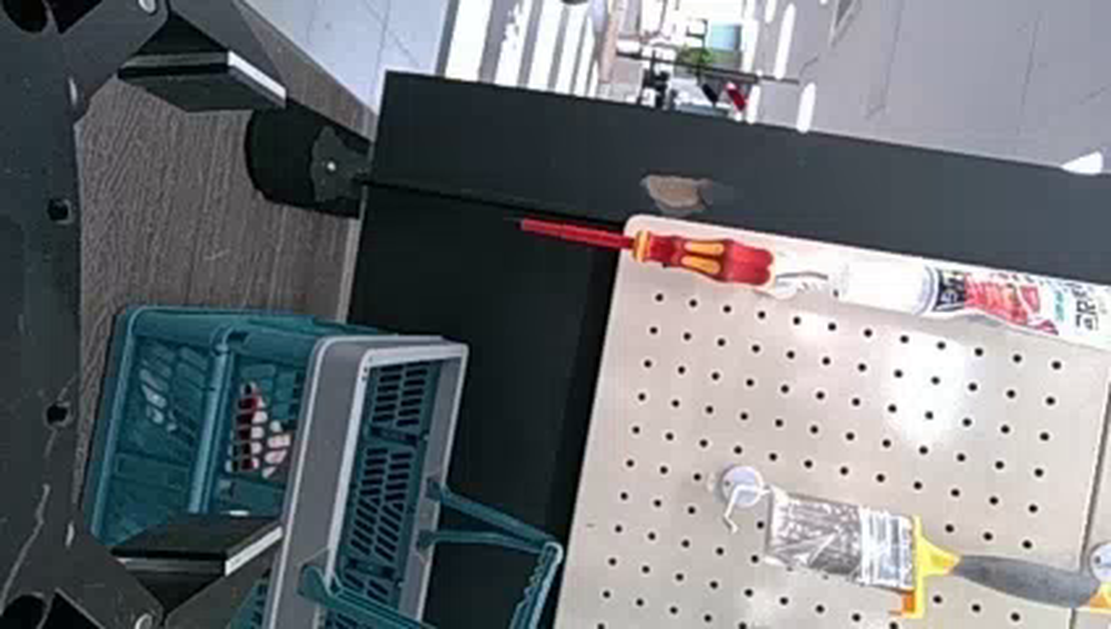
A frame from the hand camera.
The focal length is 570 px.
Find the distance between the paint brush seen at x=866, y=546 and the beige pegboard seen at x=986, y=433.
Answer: About 19.4 centimetres, straight-line.
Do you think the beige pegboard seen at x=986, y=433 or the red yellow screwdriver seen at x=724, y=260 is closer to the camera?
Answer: It's the red yellow screwdriver.
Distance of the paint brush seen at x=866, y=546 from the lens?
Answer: The depth is 35.0 centimetres.
